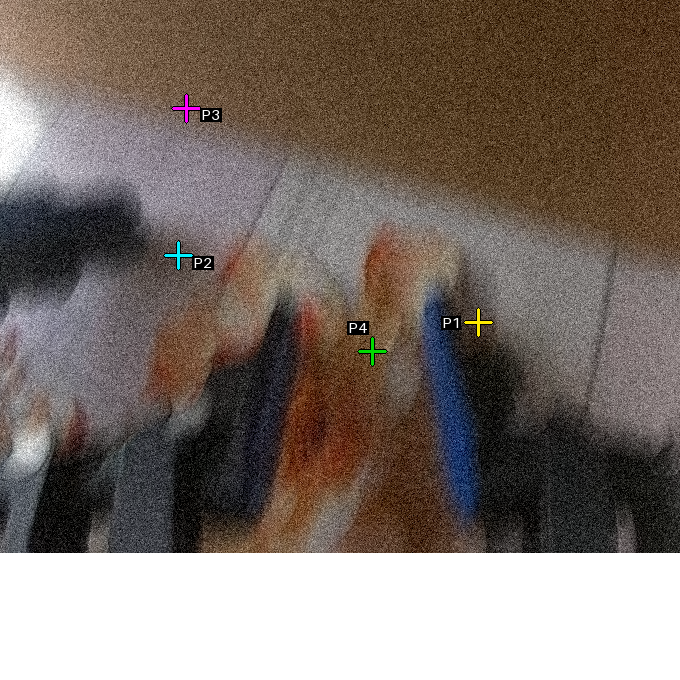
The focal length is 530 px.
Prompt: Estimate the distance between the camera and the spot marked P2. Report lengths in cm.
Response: Approximately 13.8 centimetres.

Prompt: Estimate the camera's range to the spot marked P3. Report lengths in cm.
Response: Approximately 14.1 centimetres.

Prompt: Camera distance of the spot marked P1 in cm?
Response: Approximately 12.1 centimetres.

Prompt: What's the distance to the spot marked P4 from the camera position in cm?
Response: Approximately 12.2 centimetres.

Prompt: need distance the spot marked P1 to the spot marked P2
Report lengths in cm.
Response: Approximately 8.0 centimetres.

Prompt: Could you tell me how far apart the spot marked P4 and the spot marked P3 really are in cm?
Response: Approximately 8.5 centimetres.

